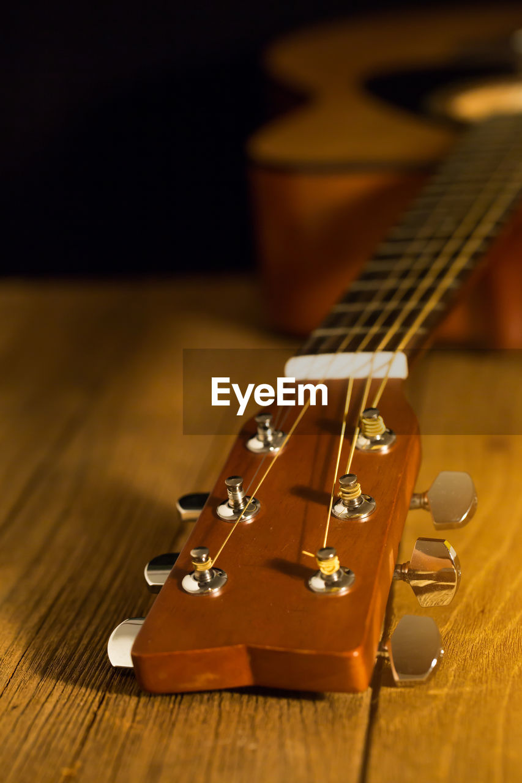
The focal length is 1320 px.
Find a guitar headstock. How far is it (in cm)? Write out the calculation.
Pixel: (278, 567)
Edges: (150, 690), (416, 436)
Size in the image = √((416 − 150)² + (690 − 436)²) = 368 px
Real size ≈ 11.0 cm
Distance from the camera = focal length × real size ÷ size in the image = 1320 × 11.0 ÷ 368 = 39.5 cm
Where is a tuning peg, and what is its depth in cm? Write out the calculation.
Pixel: (431, 572)
Edges: (426, 539), (437, 605)
Size in the image = √((437 − 426)² + (605 − 539)²) = 67 px
Real size ≈ 2.1 cm
Distance from the camera = focal length × real size ÷ size in the image = 1320 × 2.1 ÷ 67 = 41.4 cm
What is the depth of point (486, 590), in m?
0.47
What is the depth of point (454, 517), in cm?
42.8
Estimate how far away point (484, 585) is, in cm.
47.4
